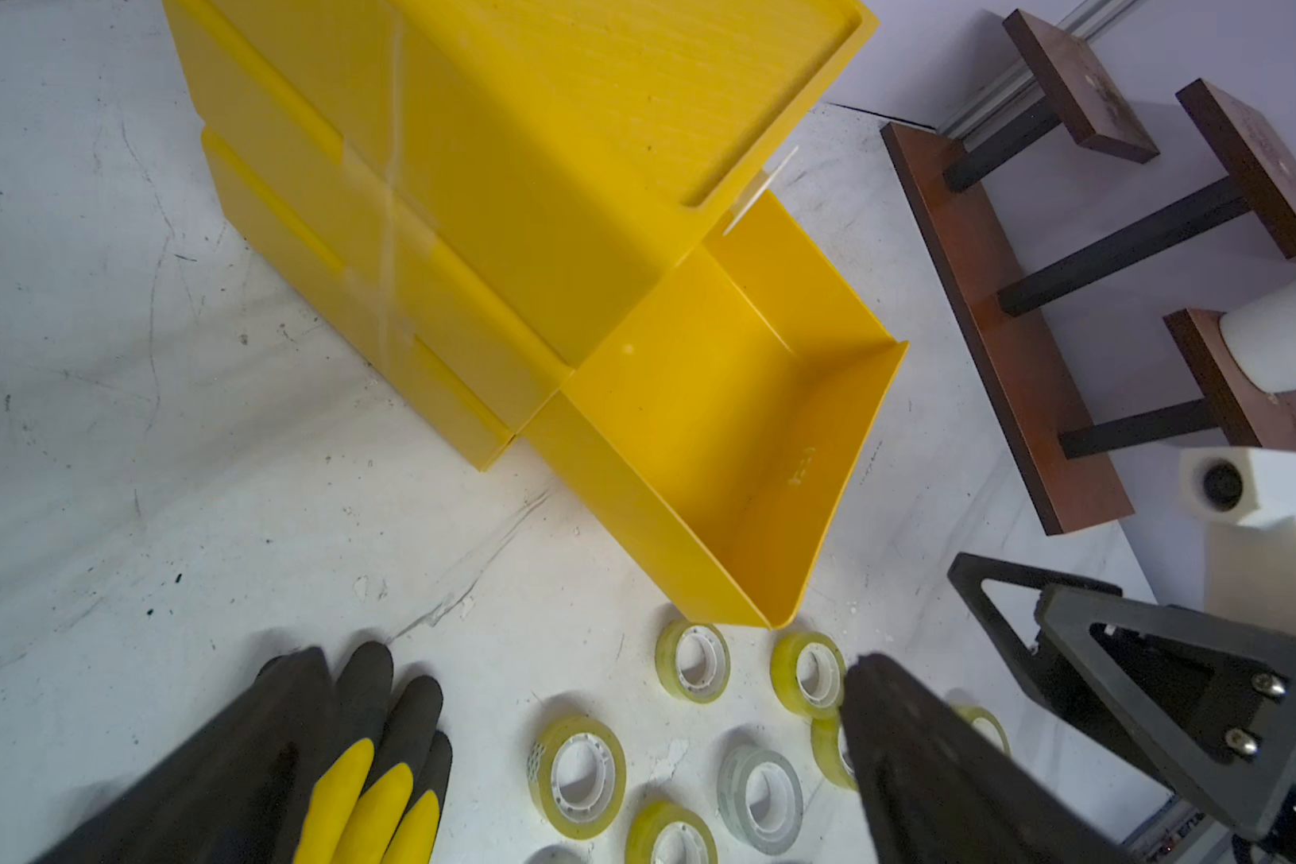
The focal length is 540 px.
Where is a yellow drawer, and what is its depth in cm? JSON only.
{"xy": [265, 120], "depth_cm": 19.8}
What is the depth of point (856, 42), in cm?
21.3
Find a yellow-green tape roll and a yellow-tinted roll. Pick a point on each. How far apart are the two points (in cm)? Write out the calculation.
Yellow-green tape roll: pixel (577, 769), depth ≈ 28.8 cm
Yellow-tinted roll: pixel (805, 660), depth ≈ 36.3 cm
Gap in the image plane ≈ 15.3 cm
Depth gap = 36.3 − 28.8 = 7.5 cm
Total distance = √(gap in the image plane² + depth gap²) = √(15.3² + 7.5²) = 17.0 cm
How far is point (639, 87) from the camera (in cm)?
15.5
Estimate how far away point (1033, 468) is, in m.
0.53
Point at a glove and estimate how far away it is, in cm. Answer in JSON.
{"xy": [381, 792], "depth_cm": 23.1}
